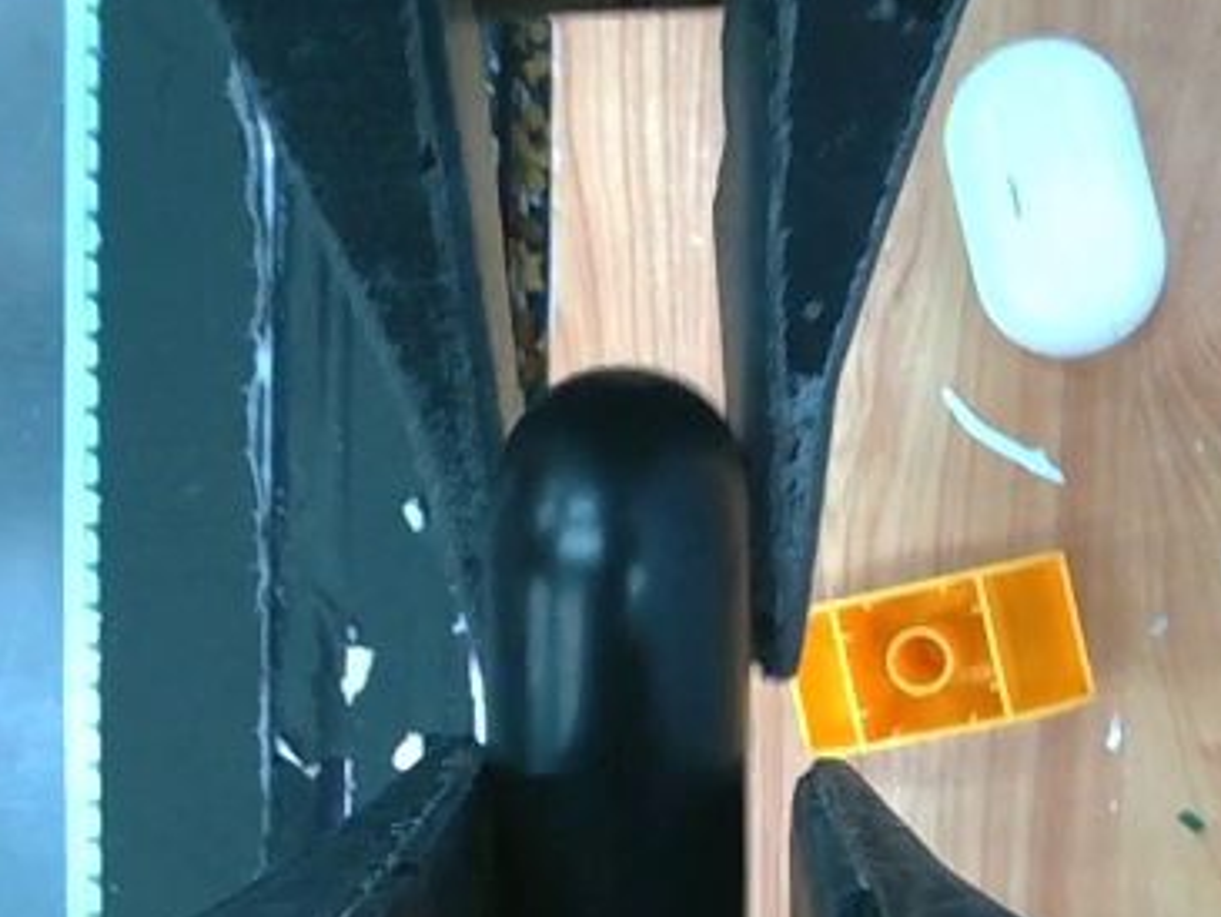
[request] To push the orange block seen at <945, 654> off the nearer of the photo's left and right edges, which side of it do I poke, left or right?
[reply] Left.
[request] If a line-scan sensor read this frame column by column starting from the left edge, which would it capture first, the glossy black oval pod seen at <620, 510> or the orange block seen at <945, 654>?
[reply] The glossy black oval pod.
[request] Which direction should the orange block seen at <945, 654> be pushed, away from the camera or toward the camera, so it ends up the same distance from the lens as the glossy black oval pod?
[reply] Toward the camera.
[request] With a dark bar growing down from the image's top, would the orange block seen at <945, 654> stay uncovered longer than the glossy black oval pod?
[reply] Yes.
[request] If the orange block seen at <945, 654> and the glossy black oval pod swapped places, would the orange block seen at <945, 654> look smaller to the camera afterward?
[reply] No.
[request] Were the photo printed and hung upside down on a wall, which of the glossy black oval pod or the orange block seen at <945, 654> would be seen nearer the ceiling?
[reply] The orange block.
